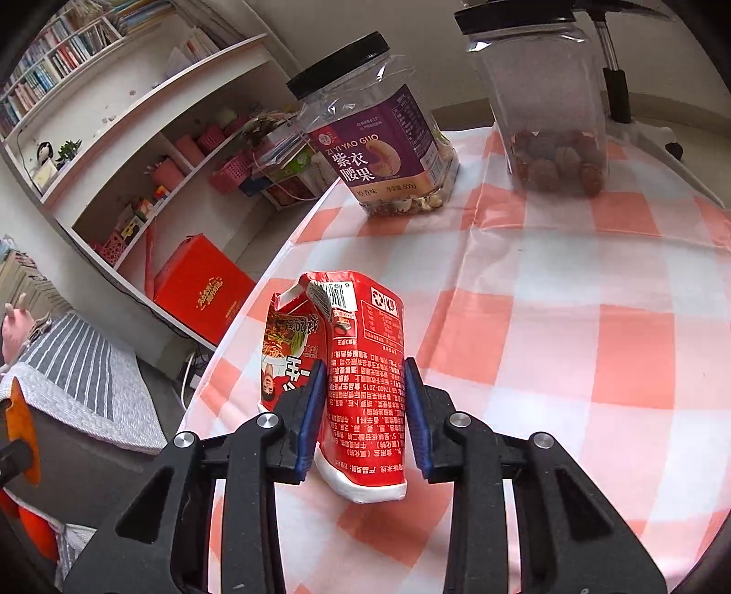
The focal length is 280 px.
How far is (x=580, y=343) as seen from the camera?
4.69 inches

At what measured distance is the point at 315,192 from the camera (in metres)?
1.114

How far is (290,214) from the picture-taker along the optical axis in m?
1.212

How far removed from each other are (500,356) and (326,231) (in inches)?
9.76

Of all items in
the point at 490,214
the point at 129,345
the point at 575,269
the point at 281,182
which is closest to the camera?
the point at 575,269

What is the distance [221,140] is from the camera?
946 millimetres

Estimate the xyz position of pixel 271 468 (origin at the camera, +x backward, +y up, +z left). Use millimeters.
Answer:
(-63, -46, 25)

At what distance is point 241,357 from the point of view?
0.273 m

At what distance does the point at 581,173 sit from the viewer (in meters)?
0.158

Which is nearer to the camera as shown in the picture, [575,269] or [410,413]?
[410,413]

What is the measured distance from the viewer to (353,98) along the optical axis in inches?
6.73

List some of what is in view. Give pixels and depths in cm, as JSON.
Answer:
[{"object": "crushed red paper noodle cup", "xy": [366, 347], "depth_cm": 10.2}, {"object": "cashew jar", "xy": [379, 133], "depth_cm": 18.9}]

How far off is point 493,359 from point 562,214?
0.412 feet

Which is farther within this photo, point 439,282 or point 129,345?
point 129,345

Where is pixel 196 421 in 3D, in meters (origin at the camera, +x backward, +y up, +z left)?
(-0.251, -0.137, 0.188)

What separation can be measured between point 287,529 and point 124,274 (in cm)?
109.1

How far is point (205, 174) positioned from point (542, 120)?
4.357 feet

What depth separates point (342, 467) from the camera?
0.289 feet
